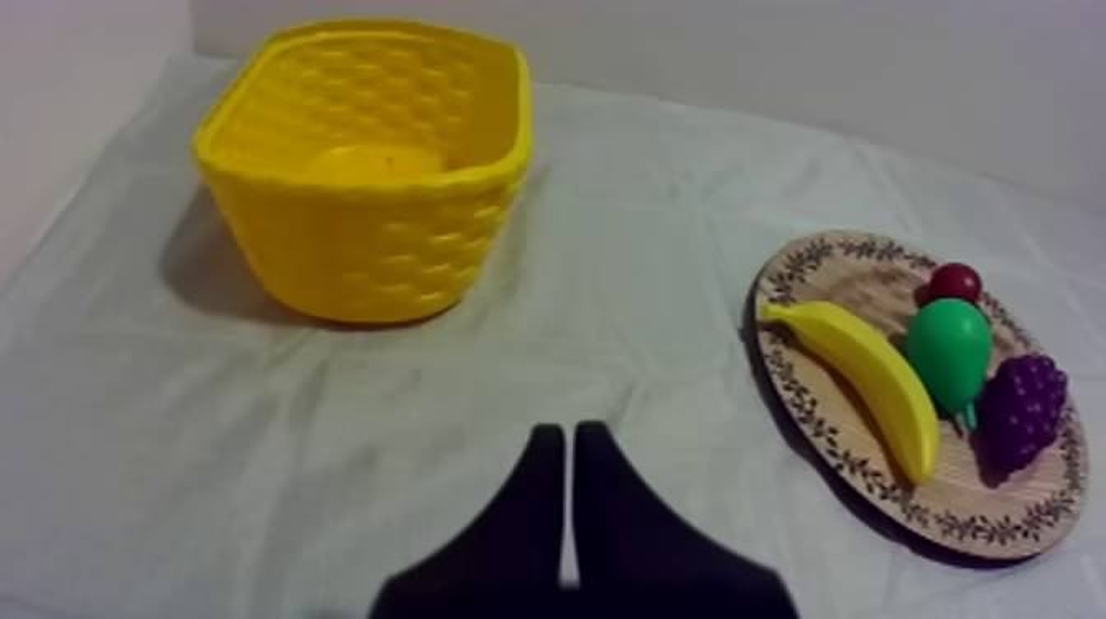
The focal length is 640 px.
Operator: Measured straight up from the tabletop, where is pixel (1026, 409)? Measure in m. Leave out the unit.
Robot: 0.045
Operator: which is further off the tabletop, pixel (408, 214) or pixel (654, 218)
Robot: pixel (408, 214)
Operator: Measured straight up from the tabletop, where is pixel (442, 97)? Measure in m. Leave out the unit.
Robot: 0.055
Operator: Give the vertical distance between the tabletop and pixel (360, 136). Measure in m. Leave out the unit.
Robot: 0.016
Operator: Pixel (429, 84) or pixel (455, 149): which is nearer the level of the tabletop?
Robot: pixel (455, 149)
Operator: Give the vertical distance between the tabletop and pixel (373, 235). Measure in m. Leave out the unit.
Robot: 0.080
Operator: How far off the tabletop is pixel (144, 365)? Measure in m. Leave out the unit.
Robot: 0.000
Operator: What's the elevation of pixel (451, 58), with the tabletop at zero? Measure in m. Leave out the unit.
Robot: 0.090
